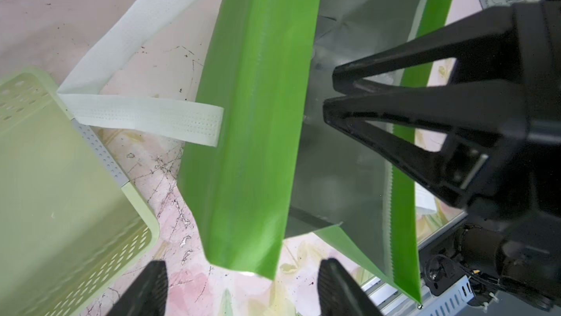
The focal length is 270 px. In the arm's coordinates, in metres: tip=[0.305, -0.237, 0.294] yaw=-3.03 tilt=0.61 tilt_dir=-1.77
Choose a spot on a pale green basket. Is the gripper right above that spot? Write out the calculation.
Pale green basket: at (8, 226)
Going straight down, the gripper lands at: (229, 245)
Gap right in the image ≈ -0.227 m
Gap up in the image ≈ -0.038 m, ignoring height (the point only appears above the landing spot because of the viewpoint)
Image right, in the arm's axes = (cos(yaw), sin(yaw)) = (cos(-3.03), sin(-3.03)) = (-0.994, -0.111)
Image up, in the arm's axes = (-sin(yaw), cos(yaw)) = (0.111, -0.994)
Move = gap right × image right + gap up × image up = -0.227 × (-0.994, -0.111) + (-0.038) × (0.111, -0.994) = (0.221, 0.063) m
Goal = tip + move = (0.305, -0.237) + (0.221, 0.063) = (0.526, -0.174) m
Length of the move = √(0.221² + 0.063²) = 0.230 m
Lined up (within 0.02 m)? 0.230 ≥ 0.02, so no
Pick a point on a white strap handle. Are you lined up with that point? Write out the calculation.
White strap handle: at (189, 121)
Going straight down, the gripper lands at: (229, 245)
Gap right in the image ≈ -0.020 m
Gap up in the image ≈ 0.059 m
Image right, in the arm's axes = (cos(yaw), sin(yaw)) = (cos(-3.03), sin(-3.03)) = (-0.994, -0.111)
Image up, in the arm's axes = (-sin(yaw), cos(yaw)) = (0.111, -0.994)
Move = gap right × image right + gap up × image up = -0.020 × (-0.994, -0.111) + 0.059 × (0.111, -0.994) = (0.026, -0.056) m
Goal = tip + move = (0.305, -0.237) + (0.026, -0.056) = (0.331, -0.293) m
Length of the move = √(0.026² + (-0.056)²) = 0.062 m
Lined up (within 0.02 m)? 0.062 ≥ 0.02, so no
